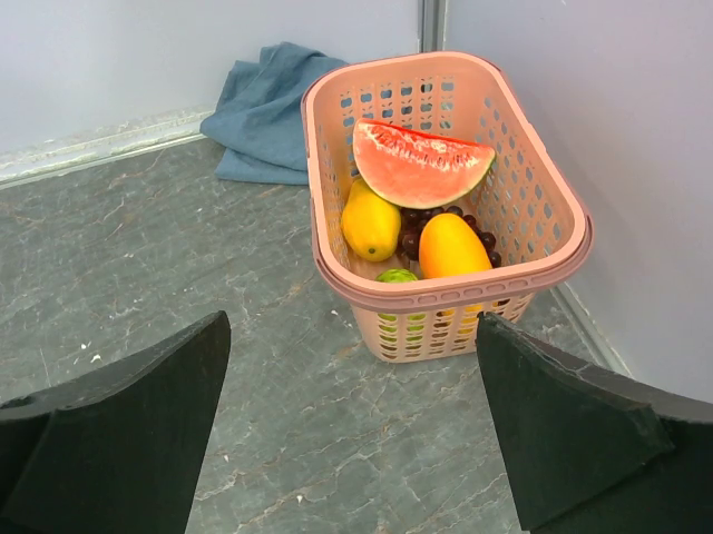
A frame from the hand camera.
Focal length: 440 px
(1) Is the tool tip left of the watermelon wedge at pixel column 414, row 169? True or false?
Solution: true
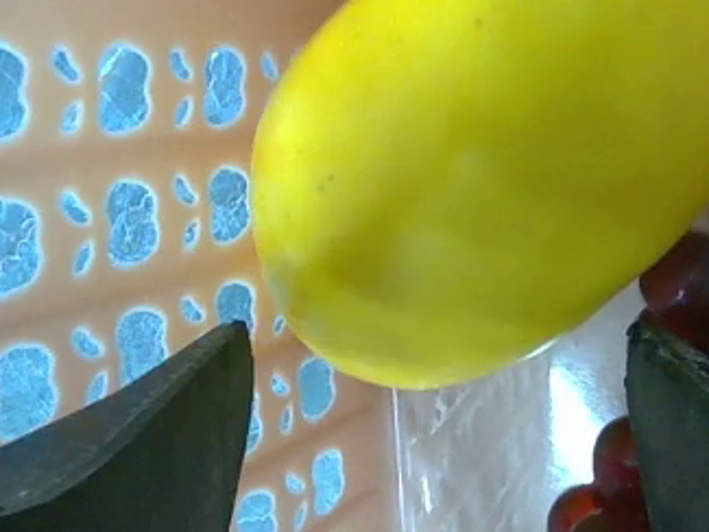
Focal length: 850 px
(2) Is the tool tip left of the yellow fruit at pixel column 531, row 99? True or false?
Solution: true
